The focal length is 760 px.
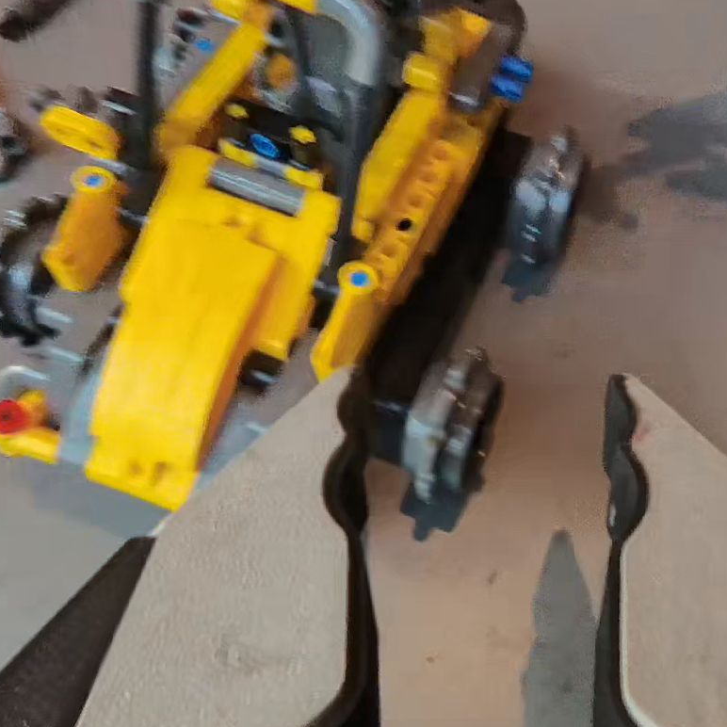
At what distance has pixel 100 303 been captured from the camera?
0.189 metres

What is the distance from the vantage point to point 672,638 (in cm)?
7.2

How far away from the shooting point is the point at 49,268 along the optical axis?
0.186 m

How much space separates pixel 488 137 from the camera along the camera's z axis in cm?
22.9

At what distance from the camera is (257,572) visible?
0.088 meters

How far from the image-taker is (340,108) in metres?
0.185

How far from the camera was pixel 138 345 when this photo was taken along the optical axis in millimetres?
174

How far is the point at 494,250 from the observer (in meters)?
0.240

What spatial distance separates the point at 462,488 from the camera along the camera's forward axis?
0.593ft
